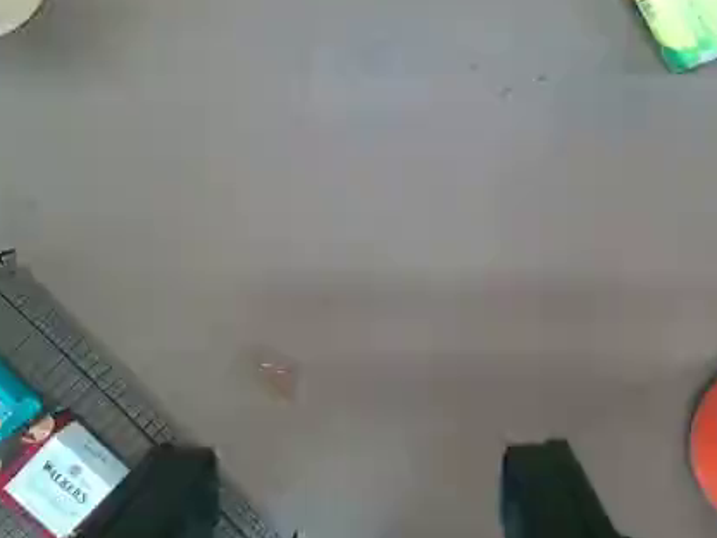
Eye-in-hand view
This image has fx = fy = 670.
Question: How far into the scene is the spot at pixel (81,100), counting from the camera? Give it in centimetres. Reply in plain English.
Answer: That's 63.1 centimeters.

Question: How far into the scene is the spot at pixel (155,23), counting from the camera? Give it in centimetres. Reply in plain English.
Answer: That's 61.1 centimeters.

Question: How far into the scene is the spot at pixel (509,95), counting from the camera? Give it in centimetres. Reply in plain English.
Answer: That's 59.0 centimeters.

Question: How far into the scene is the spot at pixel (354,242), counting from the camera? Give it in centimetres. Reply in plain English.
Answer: That's 62.7 centimeters.

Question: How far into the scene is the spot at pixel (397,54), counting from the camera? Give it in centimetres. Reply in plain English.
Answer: That's 59.4 centimeters.

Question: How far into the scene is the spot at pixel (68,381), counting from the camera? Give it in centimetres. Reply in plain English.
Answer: That's 68.0 centimeters.

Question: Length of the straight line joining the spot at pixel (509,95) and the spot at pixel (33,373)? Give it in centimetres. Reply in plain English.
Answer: Around 53.2 centimeters, point to point.

